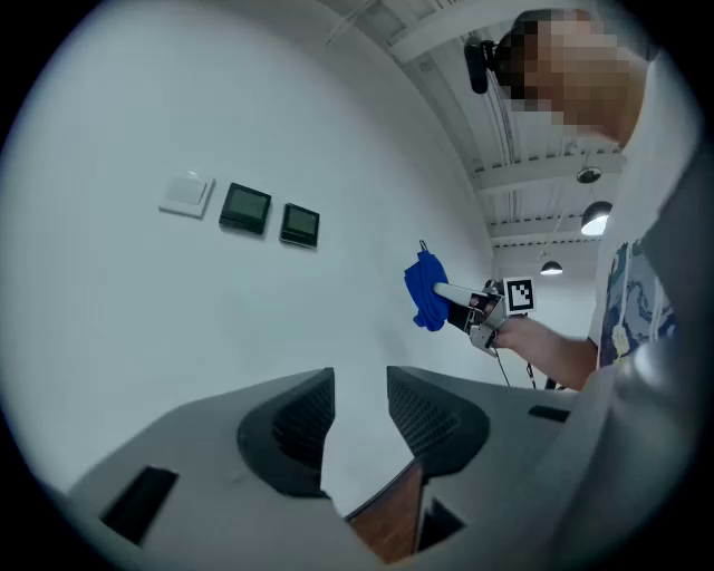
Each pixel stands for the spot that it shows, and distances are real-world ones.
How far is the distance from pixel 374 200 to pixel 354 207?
0.11 meters

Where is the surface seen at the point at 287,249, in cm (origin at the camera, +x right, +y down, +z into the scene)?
(-15.2, -7.7, 34.2)

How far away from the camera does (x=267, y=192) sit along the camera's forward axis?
0.31 meters

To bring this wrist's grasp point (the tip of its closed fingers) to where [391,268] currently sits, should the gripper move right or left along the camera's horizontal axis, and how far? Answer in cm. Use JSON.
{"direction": "right", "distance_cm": 11.0}

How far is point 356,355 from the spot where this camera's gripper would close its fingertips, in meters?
0.39

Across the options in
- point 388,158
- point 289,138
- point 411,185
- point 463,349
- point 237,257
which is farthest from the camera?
point 463,349

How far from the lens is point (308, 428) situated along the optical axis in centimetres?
7.7

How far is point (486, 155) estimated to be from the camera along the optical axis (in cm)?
144.3

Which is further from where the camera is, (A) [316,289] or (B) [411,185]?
(B) [411,185]

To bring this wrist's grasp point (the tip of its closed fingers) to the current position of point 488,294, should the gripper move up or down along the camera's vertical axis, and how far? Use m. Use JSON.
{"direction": "up", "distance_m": 0.035}

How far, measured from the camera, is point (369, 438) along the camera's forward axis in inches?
19.48

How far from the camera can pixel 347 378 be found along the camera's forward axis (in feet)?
1.44

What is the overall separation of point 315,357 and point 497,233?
431.3cm

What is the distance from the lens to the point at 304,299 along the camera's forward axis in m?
0.36

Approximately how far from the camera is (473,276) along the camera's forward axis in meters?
1.64

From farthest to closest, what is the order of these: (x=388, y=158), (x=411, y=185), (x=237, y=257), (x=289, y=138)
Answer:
(x=411, y=185), (x=388, y=158), (x=289, y=138), (x=237, y=257)

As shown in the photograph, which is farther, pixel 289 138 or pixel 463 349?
pixel 463 349

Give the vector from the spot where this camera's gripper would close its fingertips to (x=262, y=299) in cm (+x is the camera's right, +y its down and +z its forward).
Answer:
(-19.5, -2.5, 19.3)

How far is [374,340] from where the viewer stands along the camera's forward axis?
0.52 meters

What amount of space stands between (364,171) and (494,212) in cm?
346.8

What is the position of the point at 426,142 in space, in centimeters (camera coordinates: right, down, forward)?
(53.6, -111.7, 102.7)

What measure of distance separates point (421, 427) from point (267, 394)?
3.26 inches

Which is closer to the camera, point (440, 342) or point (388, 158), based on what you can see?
point (388, 158)

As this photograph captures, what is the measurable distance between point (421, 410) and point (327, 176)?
1.688ft

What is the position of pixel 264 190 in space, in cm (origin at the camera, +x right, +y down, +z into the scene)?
(-19.8, -20.2, 30.3)

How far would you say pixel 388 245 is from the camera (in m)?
0.59

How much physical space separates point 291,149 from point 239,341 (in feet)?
1.49
